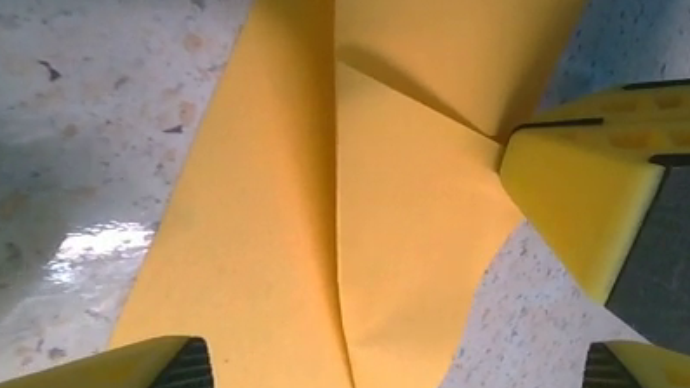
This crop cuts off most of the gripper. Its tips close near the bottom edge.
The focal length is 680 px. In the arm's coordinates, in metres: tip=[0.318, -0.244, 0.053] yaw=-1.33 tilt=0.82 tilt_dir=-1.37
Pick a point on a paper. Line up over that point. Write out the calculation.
Paper: at (339, 218)
Spot straight below the gripper: (219, 235)
Gap right in the image ≈ 0.027 m
Gap up in the image ≈ -0.011 m (measured parallel to the ground, though from here the point appears above the landing spot)
Image right, in the arm's axes = (cos(yaw), sin(yaw)) = (cos(-1.33), sin(-1.33)) = (0.238, -0.971)
Image up, in the arm's axes = (-sin(yaw), cos(yaw)) = (0.971, 0.238)
Move = gap right × image right + gap up × image up = 0.027 × (0.238, -0.971) + (-0.011) × (0.971, 0.238) = (-0.004, -0.029) m
New position = tip + move = (0.318, -0.244) + (-0.004, -0.029) = (0.314, -0.273) m
Distance to move = √((-0.004)² + (-0.029)²) = 0.029 m
Already lined up (within 0.02 m)? 0.029 ≥ 0.02, so no
